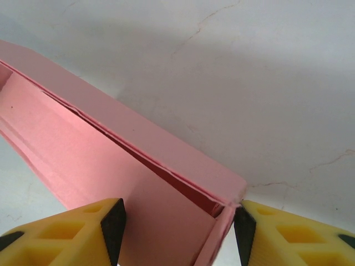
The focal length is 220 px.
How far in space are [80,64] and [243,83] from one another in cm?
18.8

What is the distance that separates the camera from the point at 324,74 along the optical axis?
6.67 inches

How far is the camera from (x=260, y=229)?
0.222 feet

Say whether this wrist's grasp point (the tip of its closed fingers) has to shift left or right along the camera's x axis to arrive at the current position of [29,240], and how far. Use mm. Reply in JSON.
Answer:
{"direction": "left", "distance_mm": 42}

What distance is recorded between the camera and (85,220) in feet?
0.234

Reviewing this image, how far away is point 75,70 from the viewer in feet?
0.839

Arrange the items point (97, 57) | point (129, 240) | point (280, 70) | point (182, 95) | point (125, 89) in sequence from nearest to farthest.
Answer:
point (129, 240) → point (280, 70) → point (182, 95) → point (125, 89) → point (97, 57)

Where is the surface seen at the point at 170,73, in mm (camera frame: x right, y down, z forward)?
(-6, -59, 214)

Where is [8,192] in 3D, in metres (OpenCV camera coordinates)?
(-0.196, 0.070, 0.252)

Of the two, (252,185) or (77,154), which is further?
(252,185)

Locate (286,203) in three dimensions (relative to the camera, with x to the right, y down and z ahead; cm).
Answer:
(8.2, 5.2, 16.0)

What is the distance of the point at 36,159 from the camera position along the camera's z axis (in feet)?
0.383

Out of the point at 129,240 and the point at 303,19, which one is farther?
the point at 303,19

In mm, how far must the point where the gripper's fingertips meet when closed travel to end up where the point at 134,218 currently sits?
21

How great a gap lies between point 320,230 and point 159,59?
7.75 inches

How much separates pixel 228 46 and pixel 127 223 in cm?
17.3

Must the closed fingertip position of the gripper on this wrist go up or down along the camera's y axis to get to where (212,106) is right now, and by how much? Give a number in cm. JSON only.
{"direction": "up", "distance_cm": 5.8}

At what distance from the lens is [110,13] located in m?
0.256

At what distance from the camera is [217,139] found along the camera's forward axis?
0.612 ft

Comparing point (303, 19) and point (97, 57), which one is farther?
point (97, 57)

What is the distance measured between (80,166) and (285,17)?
0.202 meters

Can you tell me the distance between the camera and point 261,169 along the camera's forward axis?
17.1 cm

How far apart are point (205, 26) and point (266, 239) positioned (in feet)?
0.659

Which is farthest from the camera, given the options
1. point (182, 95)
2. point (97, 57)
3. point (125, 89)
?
point (97, 57)

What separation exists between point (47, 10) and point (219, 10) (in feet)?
0.787

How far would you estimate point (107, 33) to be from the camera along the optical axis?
0.251m

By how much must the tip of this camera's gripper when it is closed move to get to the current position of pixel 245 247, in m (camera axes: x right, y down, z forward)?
(0.025, 0.009, -0.013)
